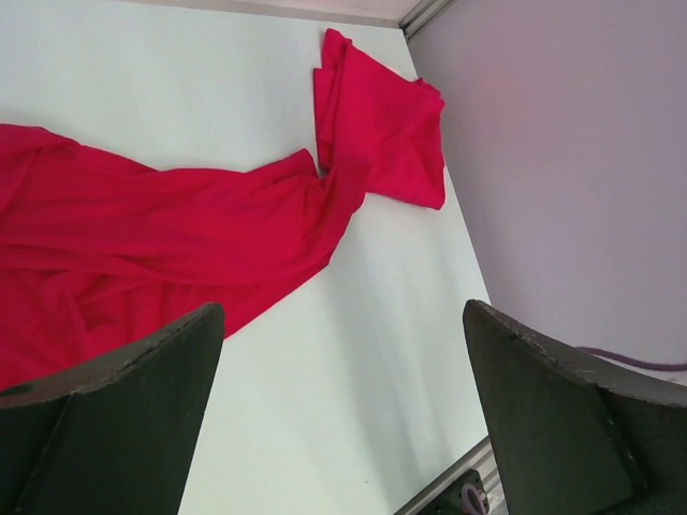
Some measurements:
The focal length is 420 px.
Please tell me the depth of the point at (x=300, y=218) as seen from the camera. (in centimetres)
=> ~53.5 centimetres
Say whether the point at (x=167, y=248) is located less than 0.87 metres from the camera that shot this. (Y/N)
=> Y
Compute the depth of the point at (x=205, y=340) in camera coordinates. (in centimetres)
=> ~13.0 centimetres
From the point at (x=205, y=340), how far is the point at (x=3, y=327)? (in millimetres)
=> ~342 millimetres
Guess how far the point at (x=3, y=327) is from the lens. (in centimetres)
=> ~35.8 centimetres
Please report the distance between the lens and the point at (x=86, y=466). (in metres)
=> ~0.071 metres
